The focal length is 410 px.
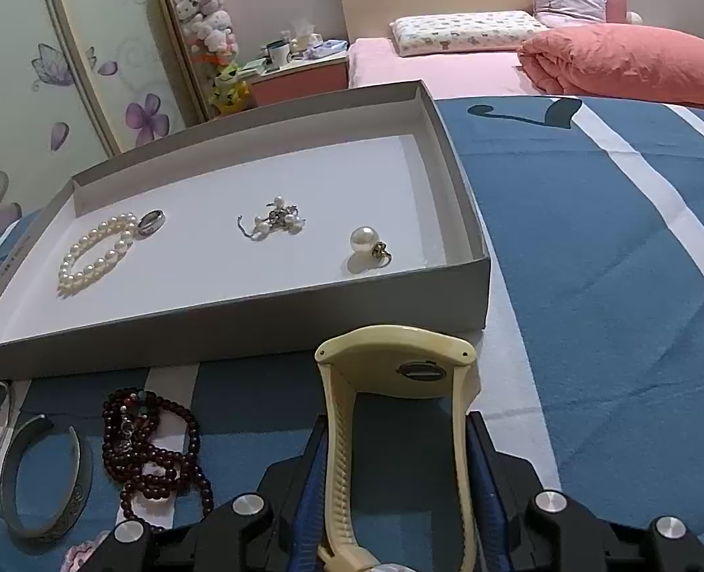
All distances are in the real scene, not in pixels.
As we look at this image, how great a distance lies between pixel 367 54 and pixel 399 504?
181.1 centimetres

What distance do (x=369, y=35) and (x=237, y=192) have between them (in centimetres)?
192.9

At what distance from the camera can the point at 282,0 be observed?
1695 mm

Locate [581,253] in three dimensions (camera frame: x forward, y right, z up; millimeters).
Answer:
(166, 104, 17)

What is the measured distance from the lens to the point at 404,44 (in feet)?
4.81

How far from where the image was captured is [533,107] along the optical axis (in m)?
0.29

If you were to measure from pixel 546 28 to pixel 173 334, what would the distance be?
6.155 feet

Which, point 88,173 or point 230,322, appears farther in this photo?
point 88,173

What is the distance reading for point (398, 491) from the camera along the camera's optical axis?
0.11 metres

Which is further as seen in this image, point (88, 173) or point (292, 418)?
point (88, 173)

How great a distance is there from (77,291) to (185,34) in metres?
2.01

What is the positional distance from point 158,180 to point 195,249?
0.13m

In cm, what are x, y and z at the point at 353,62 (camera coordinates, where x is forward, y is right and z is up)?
(157.7, -1.7, 96.1)

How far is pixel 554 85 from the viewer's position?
39.77 inches

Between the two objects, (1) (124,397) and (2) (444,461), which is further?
(1) (124,397)

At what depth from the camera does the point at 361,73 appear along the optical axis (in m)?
1.41

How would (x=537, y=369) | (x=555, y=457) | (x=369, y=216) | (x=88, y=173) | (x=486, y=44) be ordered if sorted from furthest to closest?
(x=486, y=44) > (x=88, y=173) > (x=369, y=216) > (x=537, y=369) > (x=555, y=457)

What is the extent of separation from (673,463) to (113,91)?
1.84m

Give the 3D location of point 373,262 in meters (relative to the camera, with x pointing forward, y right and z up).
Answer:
(0.184, 0.010, 0.011)

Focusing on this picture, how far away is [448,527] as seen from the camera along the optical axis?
0.331 ft

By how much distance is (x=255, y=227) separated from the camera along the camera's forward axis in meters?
0.23

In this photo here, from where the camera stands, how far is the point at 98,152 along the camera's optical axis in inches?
50.52

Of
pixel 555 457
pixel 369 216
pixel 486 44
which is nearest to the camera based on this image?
pixel 555 457
